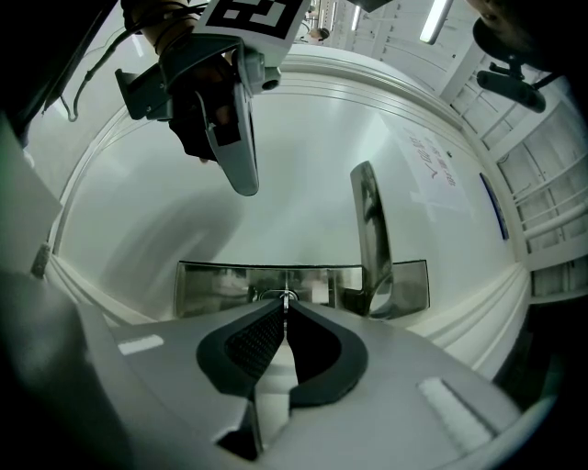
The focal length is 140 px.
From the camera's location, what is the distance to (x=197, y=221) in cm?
16.2

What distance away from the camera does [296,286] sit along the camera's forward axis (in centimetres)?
14.2

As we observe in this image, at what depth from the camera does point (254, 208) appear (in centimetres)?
17.1

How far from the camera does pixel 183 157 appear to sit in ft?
0.64

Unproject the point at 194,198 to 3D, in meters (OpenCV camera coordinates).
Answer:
(-0.142, -0.047, 0.171)

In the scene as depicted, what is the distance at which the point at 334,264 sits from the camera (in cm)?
15.5

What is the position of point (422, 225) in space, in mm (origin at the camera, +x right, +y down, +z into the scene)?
(207, -10, 175)

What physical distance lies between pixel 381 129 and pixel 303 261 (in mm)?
336

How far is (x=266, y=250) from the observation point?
157mm

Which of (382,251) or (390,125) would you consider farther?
(390,125)

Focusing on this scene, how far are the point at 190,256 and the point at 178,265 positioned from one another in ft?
0.07

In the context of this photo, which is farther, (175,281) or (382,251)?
(175,281)

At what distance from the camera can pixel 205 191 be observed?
17.5 cm

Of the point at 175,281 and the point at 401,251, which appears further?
the point at 401,251

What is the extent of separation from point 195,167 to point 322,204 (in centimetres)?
21.0

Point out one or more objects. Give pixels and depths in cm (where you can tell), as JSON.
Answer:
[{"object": "thin metal key", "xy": [287, 298]}, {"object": "plate", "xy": [212, 286], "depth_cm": 13.9}]

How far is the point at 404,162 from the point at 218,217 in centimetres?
34.1

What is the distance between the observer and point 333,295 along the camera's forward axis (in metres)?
0.14
